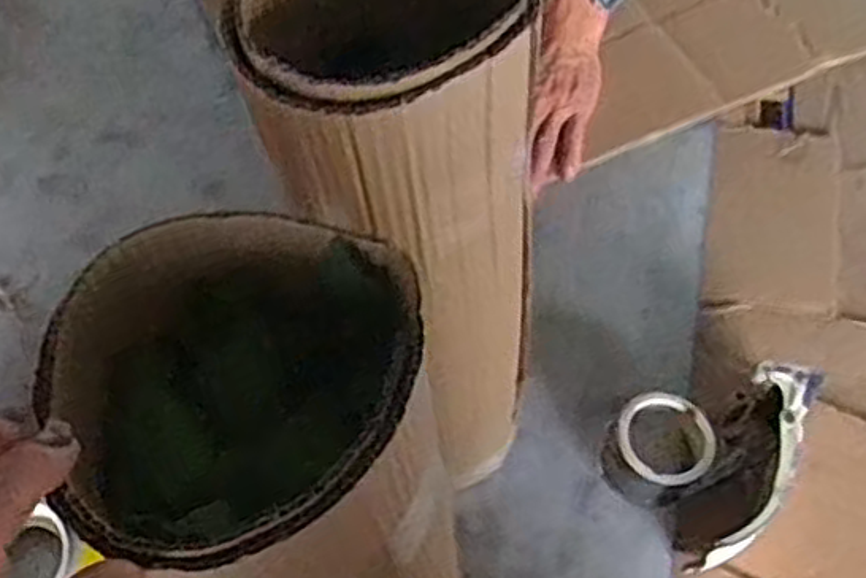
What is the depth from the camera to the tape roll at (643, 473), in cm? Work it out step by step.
Edge pixels: (603, 448), (720, 448)
True size across the line of sight: about 8.6 cm
Apparent size = 720 - 603 = 117 px
Focal length: about 960 px
Depth = focal length * true size / apparent size = 960 * 8.6 / 117 = 70.6 cm
